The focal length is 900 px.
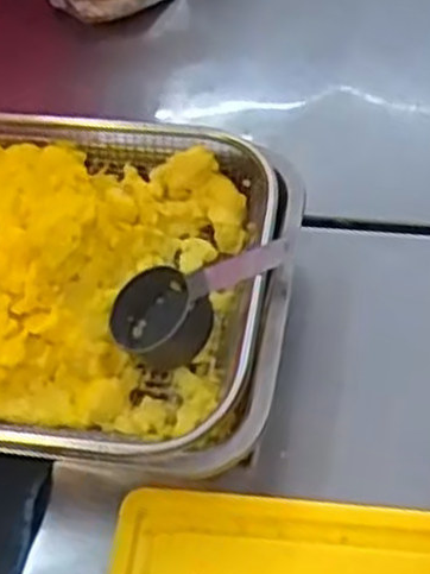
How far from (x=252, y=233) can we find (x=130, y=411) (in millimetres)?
134

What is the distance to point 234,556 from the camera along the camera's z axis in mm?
514

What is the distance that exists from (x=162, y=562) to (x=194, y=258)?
0.18 metres

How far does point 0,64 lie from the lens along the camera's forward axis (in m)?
0.91

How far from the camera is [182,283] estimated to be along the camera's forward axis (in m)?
0.55

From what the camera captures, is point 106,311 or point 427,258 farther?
point 427,258

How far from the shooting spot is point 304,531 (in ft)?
1.69

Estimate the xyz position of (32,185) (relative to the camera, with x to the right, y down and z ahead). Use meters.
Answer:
(-0.112, -0.063, 0.566)

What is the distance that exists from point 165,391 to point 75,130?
0.18 metres

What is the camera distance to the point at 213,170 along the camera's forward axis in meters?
0.58

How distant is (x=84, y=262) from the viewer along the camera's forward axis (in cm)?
54.9

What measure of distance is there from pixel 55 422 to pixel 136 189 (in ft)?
0.50

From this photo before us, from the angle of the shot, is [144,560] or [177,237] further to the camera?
[177,237]

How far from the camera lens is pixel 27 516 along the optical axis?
544mm

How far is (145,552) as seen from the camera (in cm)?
52.5

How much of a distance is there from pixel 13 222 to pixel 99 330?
8.1 centimetres

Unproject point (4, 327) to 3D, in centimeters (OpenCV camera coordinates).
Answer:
(-11.7, 2.1, 52.3)

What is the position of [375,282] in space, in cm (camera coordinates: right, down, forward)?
(11.4, -0.3, 63.9)

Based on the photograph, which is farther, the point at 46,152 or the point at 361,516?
the point at 46,152

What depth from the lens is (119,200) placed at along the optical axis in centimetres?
57.6

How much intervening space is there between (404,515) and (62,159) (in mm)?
299
